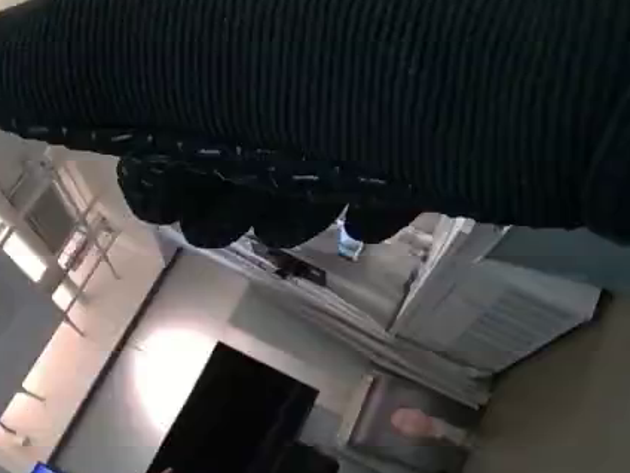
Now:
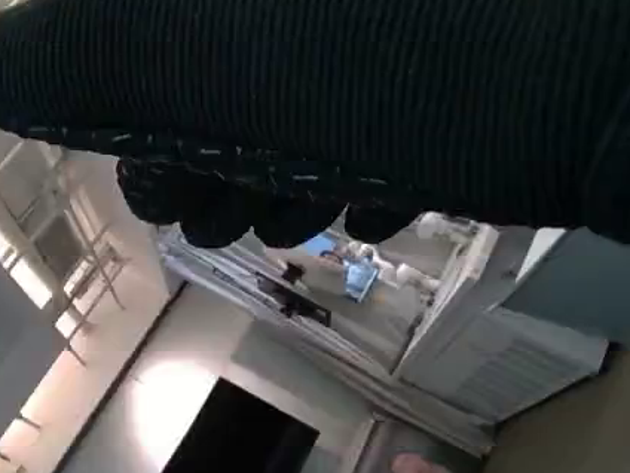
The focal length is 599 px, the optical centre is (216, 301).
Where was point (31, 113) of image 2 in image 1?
on the gripper
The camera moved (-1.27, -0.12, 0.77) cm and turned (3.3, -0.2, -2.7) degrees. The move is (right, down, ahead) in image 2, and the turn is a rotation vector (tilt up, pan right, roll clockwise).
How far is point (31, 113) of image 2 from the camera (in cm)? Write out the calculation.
Same point in image 1: it moves with the camera, so can't triangulate
Depth by eye: about 8.0 cm
